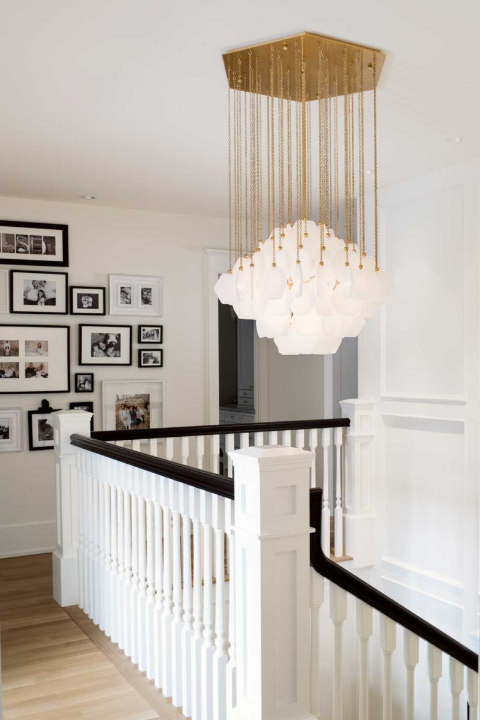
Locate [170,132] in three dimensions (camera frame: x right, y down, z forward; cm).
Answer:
(-39, -126, 381)

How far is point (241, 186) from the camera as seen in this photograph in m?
4.92

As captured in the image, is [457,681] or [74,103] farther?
[74,103]

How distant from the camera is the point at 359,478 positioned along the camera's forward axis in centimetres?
507

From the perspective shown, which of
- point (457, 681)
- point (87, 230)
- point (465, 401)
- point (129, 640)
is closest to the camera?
point (457, 681)

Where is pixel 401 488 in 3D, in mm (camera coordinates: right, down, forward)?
(1157, 918, 4938)

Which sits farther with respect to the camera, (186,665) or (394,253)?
(394,253)

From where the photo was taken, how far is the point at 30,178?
474 cm

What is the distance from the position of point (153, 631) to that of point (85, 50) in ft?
8.04

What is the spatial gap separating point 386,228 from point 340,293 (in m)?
2.22

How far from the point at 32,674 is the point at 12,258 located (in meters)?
3.18

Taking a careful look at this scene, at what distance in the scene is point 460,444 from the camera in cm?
446

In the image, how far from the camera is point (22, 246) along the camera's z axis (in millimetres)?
5297

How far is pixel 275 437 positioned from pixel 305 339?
1492 mm

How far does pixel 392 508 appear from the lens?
16.4ft

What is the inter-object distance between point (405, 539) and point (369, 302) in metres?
2.43

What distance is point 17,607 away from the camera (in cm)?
403

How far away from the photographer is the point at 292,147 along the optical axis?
4.17 metres

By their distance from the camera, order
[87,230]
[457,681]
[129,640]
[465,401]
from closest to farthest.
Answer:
[457,681] → [129,640] → [465,401] → [87,230]

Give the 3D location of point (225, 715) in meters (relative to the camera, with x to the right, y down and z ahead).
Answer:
(-0.05, 1.24, 2.39)

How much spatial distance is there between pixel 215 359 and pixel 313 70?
334 cm

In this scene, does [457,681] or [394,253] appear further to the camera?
[394,253]

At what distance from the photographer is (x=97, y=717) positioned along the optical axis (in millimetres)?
2721
